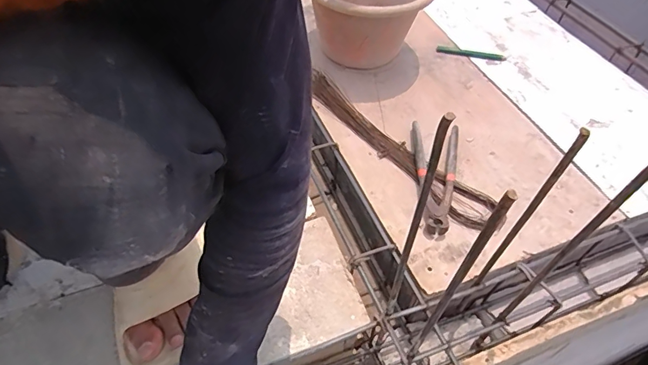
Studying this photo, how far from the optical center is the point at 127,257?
23.0 centimetres

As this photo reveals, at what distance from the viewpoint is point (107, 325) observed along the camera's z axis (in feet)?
1.781

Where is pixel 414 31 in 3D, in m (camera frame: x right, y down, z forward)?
(0.203, -0.336, 0.969)

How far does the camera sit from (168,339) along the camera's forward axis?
0.509m

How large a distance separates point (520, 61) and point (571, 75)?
98mm

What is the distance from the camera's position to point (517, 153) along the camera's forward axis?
0.734m

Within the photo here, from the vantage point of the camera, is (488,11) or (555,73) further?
(488,11)

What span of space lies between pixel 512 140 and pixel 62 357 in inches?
28.84

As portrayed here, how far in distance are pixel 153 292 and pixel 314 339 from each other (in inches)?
7.89

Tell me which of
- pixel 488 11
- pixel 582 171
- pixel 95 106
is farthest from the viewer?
pixel 488 11

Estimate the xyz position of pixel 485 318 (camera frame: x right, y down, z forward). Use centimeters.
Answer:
(24.4, 20.5, 65.5)

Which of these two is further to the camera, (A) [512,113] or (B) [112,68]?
(A) [512,113]

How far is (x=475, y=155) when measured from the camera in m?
0.729

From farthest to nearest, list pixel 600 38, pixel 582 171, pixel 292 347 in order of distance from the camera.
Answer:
pixel 600 38, pixel 582 171, pixel 292 347

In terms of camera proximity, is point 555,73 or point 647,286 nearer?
point 647,286

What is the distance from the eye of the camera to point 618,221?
64.3 centimetres

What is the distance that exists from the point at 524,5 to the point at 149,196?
1.113 meters

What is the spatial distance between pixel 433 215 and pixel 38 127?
51.7 cm

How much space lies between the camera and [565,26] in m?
0.980

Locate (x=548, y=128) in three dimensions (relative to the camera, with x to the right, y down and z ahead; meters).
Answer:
(0.398, -0.095, 0.772)

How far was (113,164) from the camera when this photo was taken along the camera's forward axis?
0.193 metres

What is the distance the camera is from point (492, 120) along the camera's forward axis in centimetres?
76.7

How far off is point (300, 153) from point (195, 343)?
214 millimetres
